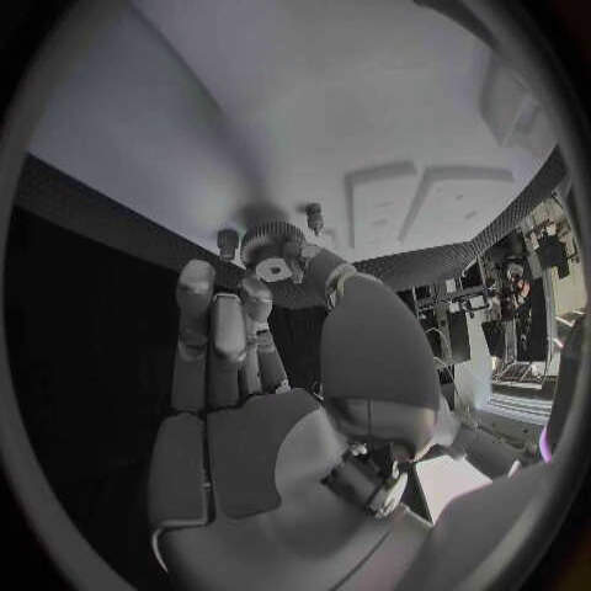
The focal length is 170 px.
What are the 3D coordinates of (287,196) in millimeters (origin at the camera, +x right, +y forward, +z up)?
(-3, 121, 61)

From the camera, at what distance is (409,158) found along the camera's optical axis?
3.16 inches

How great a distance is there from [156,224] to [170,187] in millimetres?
52

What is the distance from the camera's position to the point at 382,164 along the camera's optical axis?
90mm

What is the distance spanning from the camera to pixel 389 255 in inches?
9.45

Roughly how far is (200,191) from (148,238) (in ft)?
0.312

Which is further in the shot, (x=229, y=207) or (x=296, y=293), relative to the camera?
(x=296, y=293)

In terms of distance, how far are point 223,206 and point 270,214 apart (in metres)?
0.041

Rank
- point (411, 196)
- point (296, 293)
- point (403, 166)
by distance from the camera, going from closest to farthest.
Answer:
point (403, 166), point (411, 196), point (296, 293)

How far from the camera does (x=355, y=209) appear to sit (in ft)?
0.417

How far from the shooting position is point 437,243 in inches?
7.46

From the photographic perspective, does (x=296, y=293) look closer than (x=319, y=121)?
No

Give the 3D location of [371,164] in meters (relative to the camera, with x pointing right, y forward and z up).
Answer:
(0.054, 0.091, 0.071)

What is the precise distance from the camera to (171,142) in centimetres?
6.2

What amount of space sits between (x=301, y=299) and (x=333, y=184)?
40.5 cm

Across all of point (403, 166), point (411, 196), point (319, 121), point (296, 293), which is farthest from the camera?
point (296, 293)

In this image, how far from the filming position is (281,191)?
0.115m

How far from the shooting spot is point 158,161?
6.9cm

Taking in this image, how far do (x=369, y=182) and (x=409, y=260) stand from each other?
0.235 metres

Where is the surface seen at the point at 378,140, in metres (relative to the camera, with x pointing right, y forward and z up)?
(0.052, 0.074, 0.073)

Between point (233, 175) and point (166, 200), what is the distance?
58 millimetres

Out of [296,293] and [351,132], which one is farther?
[296,293]

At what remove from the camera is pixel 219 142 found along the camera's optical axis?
2.84 inches
